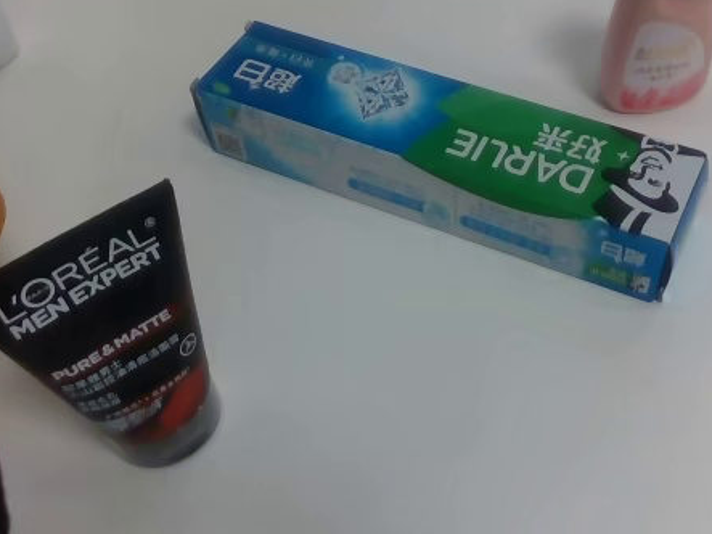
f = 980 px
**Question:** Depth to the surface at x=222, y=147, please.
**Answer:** 48.2 centimetres

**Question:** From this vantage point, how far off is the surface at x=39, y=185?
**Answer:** 48.6 centimetres

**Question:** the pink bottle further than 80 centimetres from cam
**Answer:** Nope

